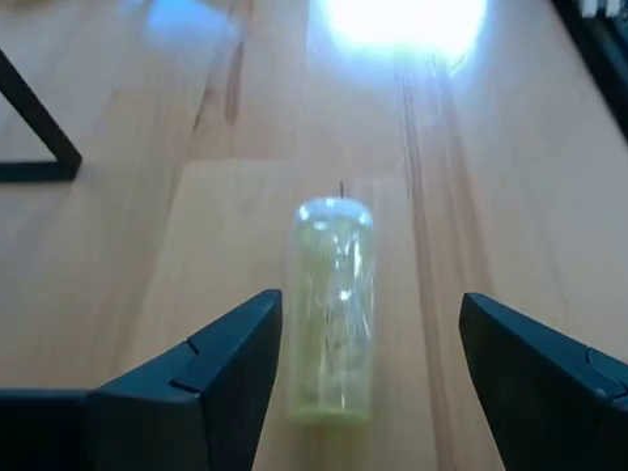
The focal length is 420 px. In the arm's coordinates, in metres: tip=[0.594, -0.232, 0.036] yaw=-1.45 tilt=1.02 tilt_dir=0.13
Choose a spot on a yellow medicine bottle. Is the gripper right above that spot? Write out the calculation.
Yellow medicine bottle: pixel (334, 308)
Going straight down, the gripper lands at: (370, 352)
Gap right in the image ~ -0.011 m
Gap up in the image ~ 0.013 m
Image right, in the arm's axes = (cos(yaw), sin(yaw)) = (cos(-1.45), sin(-1.45)) = (0.121, -0.993)
Image up, in the arm's axes = (-sin(yaw), cos(yaw)) = (0.993, 0.121)
Move = gap right * image right + gap up * image up = -0.011 * (0.121, -0.993) + 0.013 * (0.993, 0.121) = (0.012, 0.012) m
Goal = tip + move = (0.594, -0.232) + (0.012, 0.012) = (0.606, -0.220) m
Length of the move = sqrt(0.012**2 + 0.012**2) = 0.017 m
Lined up (within 0.02 m)? 0.017 < 0.02, so yes
